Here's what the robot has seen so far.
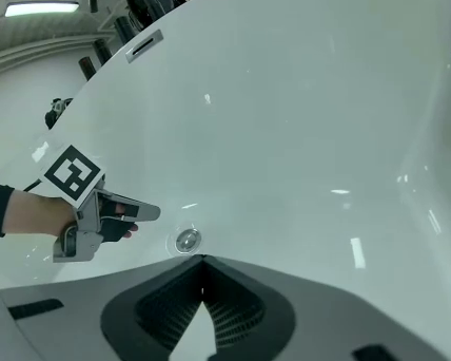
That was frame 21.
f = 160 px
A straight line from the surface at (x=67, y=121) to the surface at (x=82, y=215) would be 576 mm long.
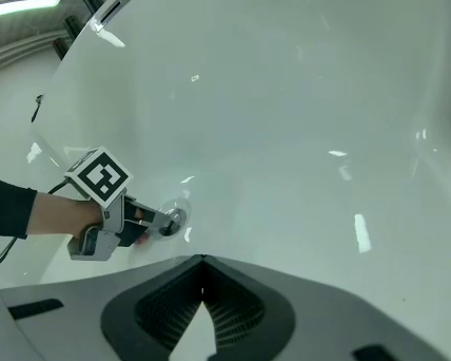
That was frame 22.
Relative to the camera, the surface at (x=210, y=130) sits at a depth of 329 mm.
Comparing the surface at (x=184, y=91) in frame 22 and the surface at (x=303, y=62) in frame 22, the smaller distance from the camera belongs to the surface at (x=303, y=62) in frame 22.
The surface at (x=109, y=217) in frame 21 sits 197 mm from the camera.
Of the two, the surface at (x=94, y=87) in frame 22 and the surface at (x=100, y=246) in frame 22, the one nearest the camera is the surface at (x=100, y=246) in frame 22.
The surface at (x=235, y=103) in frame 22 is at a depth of 287 mm.
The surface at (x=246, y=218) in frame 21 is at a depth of 393 mm.
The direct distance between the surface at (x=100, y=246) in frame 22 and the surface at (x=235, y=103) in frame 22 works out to 330 mm.
